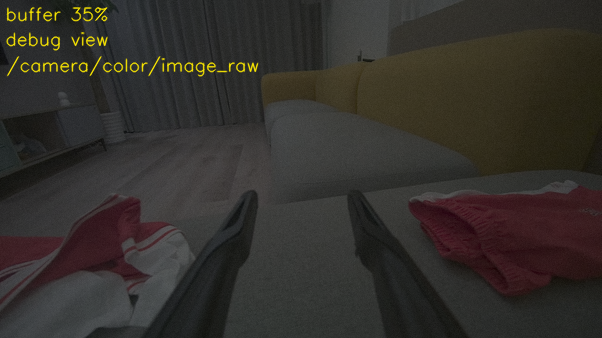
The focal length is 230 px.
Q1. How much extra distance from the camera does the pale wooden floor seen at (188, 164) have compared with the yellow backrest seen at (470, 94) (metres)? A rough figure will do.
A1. Just about 1.1 m.

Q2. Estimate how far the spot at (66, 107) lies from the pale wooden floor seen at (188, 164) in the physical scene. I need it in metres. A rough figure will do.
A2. Around 1.2 m, point to point.

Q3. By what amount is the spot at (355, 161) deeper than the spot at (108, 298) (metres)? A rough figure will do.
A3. Estimated 0.4 m.

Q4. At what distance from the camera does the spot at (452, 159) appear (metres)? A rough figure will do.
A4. Around 0.6 m.

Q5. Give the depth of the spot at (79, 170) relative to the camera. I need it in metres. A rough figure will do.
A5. Close to 1.8 m.

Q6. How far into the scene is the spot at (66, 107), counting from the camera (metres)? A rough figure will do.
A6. About 1.9 m from the camera.

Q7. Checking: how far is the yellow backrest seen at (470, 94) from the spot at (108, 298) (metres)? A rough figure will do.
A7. It comes to 0.9 m.

